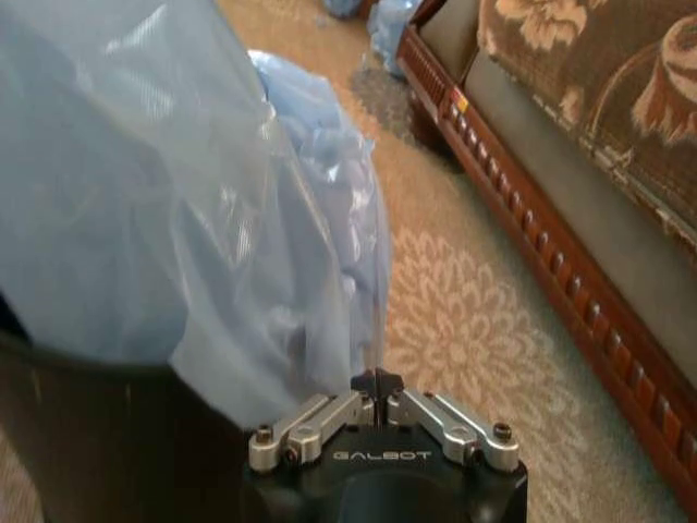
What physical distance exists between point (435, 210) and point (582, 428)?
40.5cm

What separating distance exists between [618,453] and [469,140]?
489 millimetres

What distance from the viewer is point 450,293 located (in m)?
0.64

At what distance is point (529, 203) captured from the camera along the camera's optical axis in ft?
2.01

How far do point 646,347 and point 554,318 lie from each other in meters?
0.24

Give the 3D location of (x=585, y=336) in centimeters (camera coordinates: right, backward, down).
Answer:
(34.9, -52.6, 7.6)

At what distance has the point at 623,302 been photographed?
0.49 metres

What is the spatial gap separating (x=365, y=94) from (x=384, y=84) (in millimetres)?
125

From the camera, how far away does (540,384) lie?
0.59 m

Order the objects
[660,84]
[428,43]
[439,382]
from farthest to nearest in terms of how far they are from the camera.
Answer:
[428,43] → [439,382] → [660,84]

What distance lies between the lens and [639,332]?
1.531ft

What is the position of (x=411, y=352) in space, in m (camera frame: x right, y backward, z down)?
(0.089, -0.535, 0.095)

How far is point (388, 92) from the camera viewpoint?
1.07 m

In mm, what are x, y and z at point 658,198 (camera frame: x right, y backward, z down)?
(340, -390, -58)

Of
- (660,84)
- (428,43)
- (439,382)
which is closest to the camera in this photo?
(660,84)

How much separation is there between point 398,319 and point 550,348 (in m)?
0.30

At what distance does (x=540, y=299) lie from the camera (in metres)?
0.71

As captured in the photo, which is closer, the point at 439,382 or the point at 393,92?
the point at 439,382

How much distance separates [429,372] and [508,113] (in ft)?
1.32

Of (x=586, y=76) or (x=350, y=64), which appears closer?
(x=586, y=76)

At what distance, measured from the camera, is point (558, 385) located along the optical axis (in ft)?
1.96

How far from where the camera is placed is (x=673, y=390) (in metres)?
0.44

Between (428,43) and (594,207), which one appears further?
(428,43)
